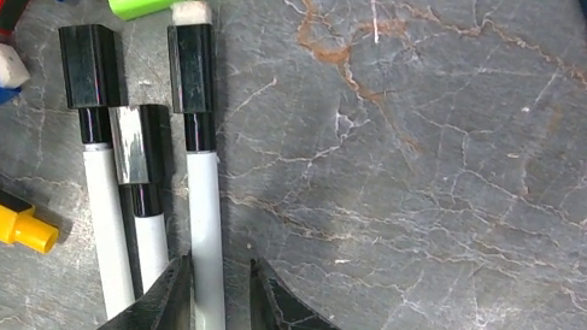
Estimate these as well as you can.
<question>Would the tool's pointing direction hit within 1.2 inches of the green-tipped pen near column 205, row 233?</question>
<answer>yes</answer>
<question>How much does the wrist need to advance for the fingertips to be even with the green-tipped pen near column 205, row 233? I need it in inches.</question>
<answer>0.2 inches</answer>
